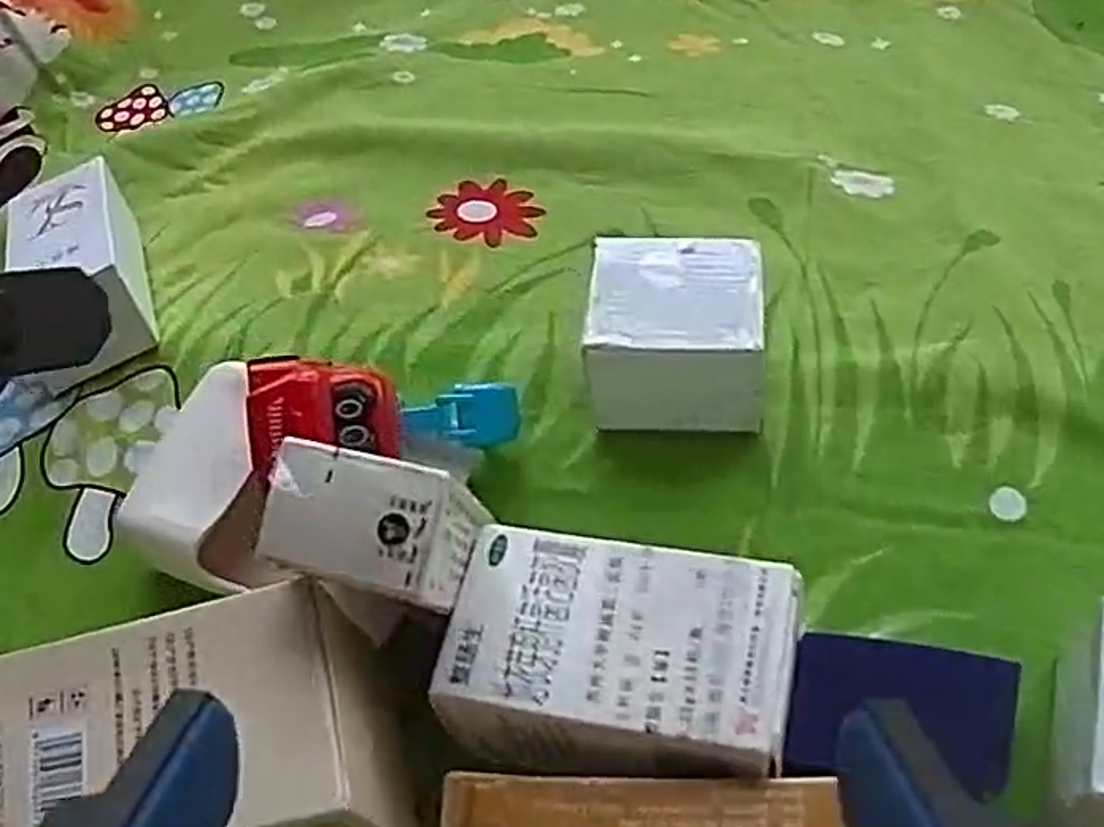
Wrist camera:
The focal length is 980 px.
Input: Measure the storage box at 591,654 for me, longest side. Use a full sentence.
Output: Based on the photo, the length of the storage box at 591,654 is estimated at 6.8 cm.
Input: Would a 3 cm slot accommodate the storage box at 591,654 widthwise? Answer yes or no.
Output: No.
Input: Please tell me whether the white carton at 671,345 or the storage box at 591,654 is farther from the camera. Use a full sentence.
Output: As for the white carton at 671,345 and the storage box at 591,654, the farther away is the white carton.
